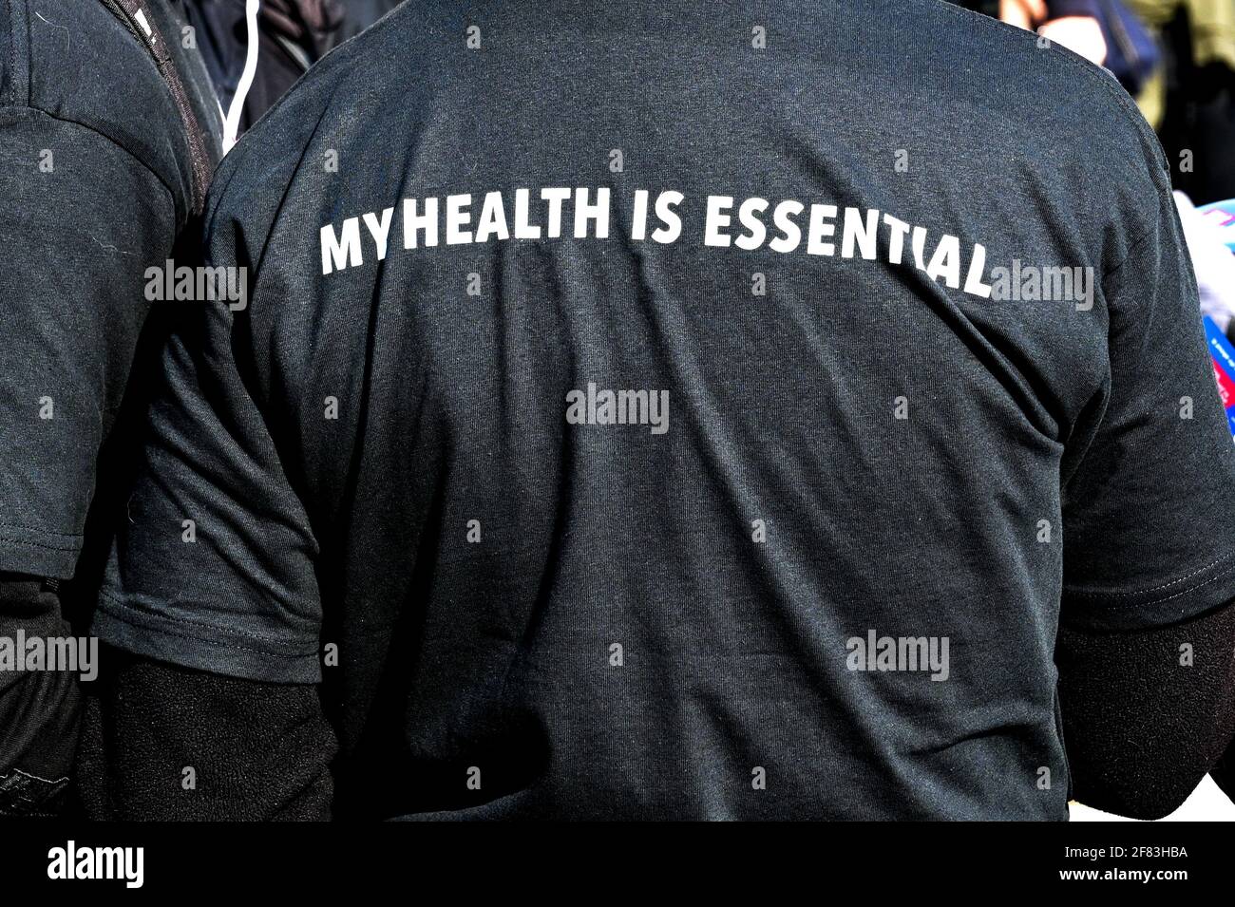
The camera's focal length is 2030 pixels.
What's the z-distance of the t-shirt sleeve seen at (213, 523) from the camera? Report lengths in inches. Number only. 43.5
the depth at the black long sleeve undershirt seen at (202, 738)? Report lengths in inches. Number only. 44.6
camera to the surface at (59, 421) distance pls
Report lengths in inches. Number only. 45.3
